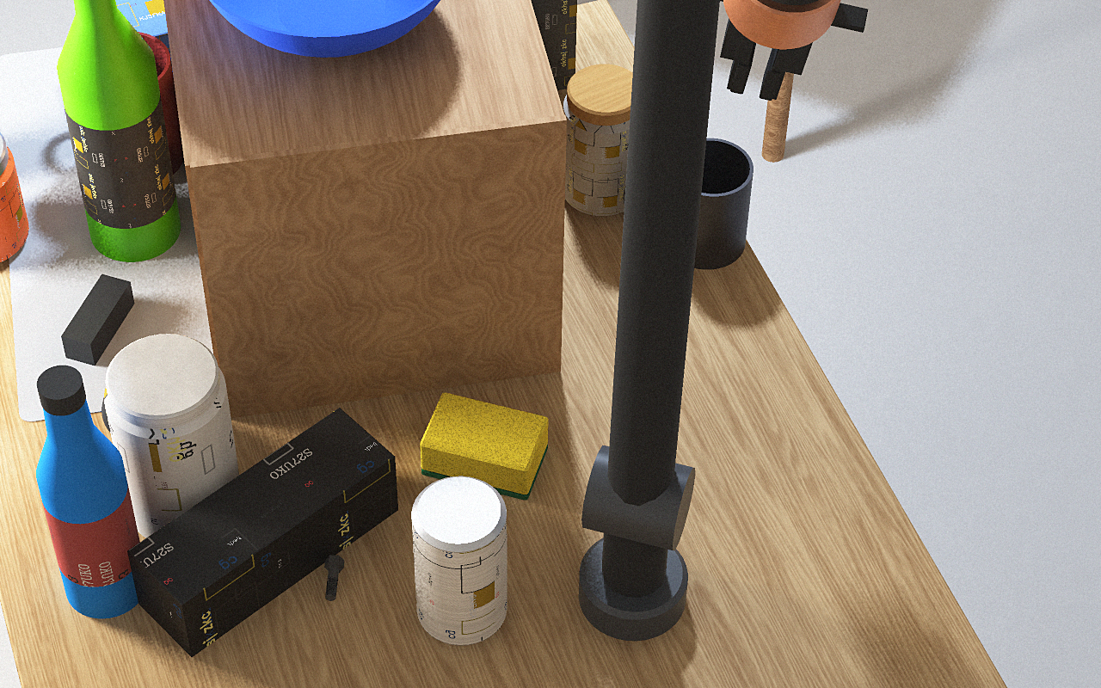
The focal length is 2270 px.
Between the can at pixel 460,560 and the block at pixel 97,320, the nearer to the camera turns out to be the can.
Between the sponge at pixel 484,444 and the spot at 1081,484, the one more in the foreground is the sponge at pixel 484,444.
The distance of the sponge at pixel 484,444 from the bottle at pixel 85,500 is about 32 centimetres.
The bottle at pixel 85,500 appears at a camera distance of 155 centimetres.
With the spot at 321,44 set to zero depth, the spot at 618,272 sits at 30 centimetres.
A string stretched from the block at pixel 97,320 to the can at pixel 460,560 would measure 43 centimetres.
